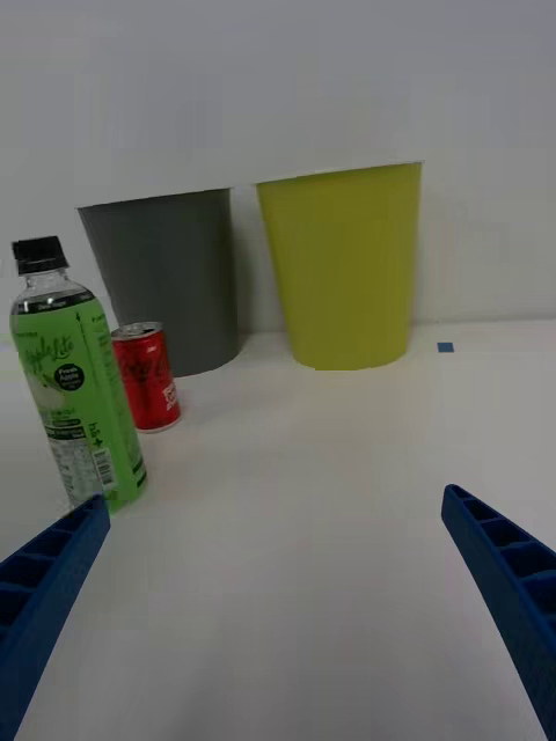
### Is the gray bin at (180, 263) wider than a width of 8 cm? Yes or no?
Yes

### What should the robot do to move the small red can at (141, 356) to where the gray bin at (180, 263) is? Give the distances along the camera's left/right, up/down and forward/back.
Right 1.3 cm, up 11.6 cm, forward 11.2 cm

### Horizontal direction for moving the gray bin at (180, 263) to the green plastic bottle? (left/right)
Left

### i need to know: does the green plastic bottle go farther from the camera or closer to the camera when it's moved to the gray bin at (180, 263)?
Farther

